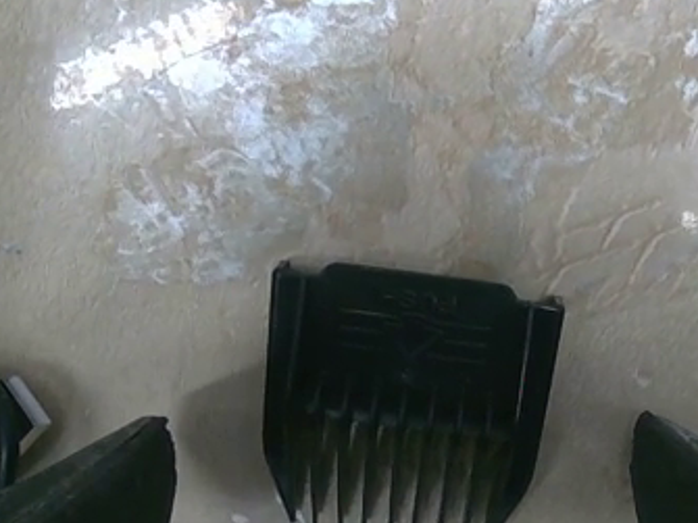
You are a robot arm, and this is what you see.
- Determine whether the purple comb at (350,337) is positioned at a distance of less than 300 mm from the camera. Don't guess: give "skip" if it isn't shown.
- skip
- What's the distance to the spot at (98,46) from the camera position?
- Somewhere near 143 mm.
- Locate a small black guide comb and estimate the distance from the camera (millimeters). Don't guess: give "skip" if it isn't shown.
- (411,401), 143 mm
